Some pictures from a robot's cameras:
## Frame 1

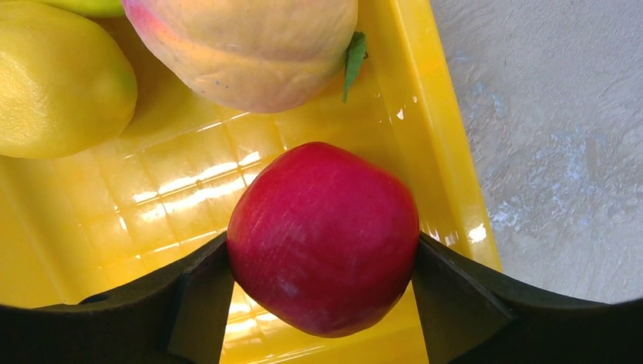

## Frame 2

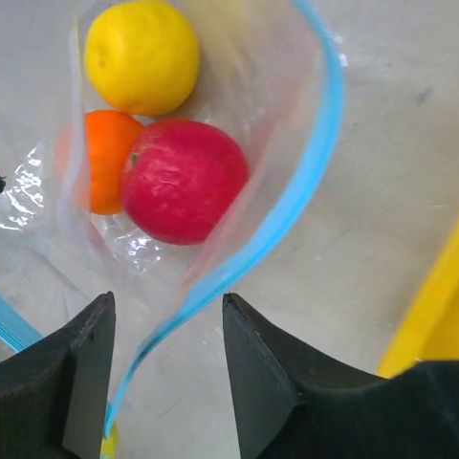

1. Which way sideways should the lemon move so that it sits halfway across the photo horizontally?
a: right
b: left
a
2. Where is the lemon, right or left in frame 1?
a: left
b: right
a
